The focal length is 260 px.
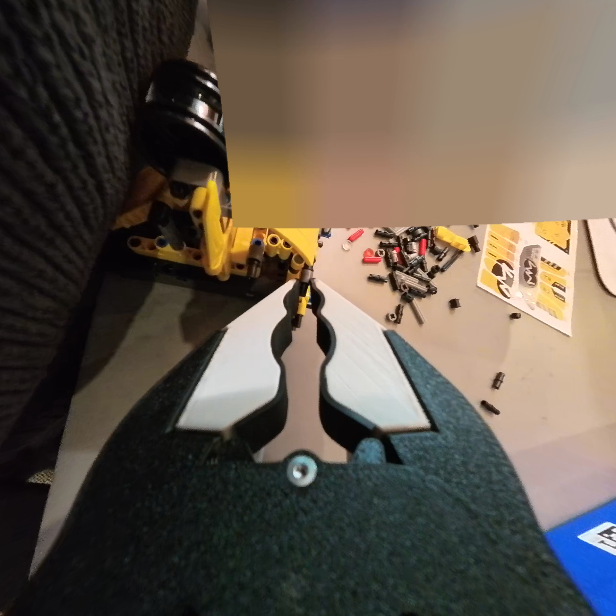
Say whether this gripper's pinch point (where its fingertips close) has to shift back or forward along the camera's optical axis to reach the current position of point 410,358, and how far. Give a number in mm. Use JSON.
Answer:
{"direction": "back", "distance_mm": 68}

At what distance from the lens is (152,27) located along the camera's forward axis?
7.9cm

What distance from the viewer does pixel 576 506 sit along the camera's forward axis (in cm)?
23.2

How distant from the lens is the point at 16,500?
19.2 centimetres

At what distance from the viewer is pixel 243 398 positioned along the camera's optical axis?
0.071 m

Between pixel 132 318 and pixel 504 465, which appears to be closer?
pixel 504 465

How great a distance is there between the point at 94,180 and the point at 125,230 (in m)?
0.070

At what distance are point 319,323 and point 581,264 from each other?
37.8cm

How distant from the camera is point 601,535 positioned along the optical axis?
202 mm

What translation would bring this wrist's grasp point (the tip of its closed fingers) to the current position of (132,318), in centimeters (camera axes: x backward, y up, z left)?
(-0.8, -2.1, 11.0)

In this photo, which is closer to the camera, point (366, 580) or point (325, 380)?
point (366, 580)

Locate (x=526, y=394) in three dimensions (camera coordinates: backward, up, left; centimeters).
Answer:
(-24.1, -8.1, -20.4)

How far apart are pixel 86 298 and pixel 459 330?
28.4 centimetres

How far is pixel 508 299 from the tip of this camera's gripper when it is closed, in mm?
226

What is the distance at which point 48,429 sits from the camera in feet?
0.514

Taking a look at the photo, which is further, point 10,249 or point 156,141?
point 156,141

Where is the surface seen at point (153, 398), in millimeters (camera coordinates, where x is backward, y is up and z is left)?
(-71, -25, 42)

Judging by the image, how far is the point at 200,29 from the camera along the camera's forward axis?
0.705 ft

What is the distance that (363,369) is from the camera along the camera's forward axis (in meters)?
0.081

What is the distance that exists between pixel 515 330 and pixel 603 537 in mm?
167

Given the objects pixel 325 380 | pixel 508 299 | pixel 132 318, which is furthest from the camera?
pixel 508 299

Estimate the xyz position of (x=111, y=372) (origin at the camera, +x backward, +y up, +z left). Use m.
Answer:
(-0.153, -0.038, 0.116)

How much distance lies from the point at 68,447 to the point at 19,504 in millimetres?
120

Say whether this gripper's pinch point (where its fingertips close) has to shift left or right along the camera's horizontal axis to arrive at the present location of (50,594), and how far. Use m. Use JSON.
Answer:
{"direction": "left", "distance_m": 0.040}

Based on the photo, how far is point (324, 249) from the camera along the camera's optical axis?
0.210m

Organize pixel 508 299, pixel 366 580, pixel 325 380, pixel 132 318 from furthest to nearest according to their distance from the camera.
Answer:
1. pixel 508 299
2. pixel 132 318
3. pixel 325 380
4. pixel 366 580

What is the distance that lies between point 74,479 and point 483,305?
1.069 ft
